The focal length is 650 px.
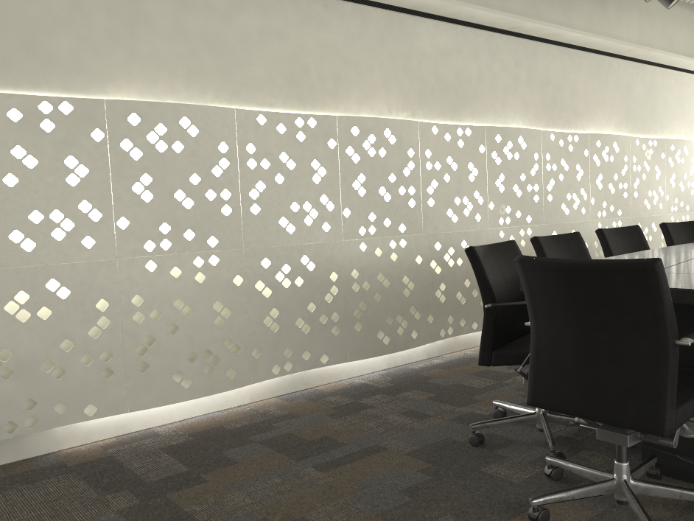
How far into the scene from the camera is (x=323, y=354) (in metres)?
3.40

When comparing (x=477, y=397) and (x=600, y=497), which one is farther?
(x=477, y=397)

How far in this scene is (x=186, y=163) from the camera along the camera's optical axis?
2.88 m

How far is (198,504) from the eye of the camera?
207 cm

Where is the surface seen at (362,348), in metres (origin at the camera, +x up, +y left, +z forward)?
(-0.48, -0.08, 3.54)

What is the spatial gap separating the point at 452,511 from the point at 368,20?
8.73ft

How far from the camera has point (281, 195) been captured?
3198mm

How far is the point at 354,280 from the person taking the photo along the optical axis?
3508 mm

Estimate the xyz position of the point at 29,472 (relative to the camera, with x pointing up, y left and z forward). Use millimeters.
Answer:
(-786, 1175, 2418)

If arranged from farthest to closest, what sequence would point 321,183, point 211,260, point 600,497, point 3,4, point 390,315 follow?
point 390,315 > point 321,183 > point 211,260 > point 3,4 > point 600,497

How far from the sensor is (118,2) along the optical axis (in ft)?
9.02

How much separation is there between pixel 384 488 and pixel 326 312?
54.0 inches

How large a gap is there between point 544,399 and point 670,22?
514 cm

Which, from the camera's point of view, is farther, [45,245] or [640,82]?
[640,82]

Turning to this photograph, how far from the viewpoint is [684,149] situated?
19.6ft

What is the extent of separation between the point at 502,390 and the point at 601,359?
1.52m

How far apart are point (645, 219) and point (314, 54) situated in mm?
3405

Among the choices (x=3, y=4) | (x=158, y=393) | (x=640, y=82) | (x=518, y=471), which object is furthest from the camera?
(x=640, y=82)

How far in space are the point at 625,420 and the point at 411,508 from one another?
0.69 m

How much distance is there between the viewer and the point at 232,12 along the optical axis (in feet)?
10.1

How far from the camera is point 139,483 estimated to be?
2260 mm

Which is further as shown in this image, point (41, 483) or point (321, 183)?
point (321, 183)

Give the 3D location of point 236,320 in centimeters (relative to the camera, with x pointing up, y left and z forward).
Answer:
(-28, 52, 307)
